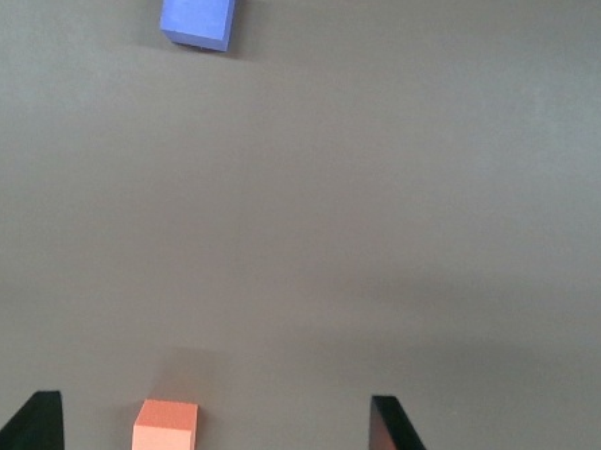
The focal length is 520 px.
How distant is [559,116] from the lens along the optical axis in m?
0.573

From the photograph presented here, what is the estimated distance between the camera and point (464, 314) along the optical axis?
600 mm

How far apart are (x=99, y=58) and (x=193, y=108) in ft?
0.362

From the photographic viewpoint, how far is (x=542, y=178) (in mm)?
582

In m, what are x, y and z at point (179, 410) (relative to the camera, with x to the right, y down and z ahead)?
(-0.134, 0.206, 0.573)

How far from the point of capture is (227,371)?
587mm

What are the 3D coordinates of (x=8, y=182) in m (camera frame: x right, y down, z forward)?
(-0.314, -0.046, 0.534)

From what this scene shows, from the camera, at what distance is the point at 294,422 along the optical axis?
604 mm

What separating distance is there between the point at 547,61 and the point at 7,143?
1.893ft

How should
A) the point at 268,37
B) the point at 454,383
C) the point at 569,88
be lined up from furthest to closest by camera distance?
the point at 454,383 → the point at 569,88 → the point at 268,37

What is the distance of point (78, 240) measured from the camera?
0.550 m

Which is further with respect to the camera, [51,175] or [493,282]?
[493,282]

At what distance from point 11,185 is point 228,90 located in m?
0.255

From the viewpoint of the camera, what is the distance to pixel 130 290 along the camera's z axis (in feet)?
1.848

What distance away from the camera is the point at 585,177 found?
23.08 inches

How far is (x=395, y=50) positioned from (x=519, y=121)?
0.503ft

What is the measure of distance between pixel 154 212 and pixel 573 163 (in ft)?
1.489

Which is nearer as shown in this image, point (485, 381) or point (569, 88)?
point (569, 88)

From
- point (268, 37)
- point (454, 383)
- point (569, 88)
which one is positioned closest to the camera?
point (268, 37)

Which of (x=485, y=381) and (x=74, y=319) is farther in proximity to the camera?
(x=485, y=381)

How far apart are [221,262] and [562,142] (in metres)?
0.388

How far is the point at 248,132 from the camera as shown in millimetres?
548

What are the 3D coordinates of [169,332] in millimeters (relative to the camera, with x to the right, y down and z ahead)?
(-147, 120, 574)
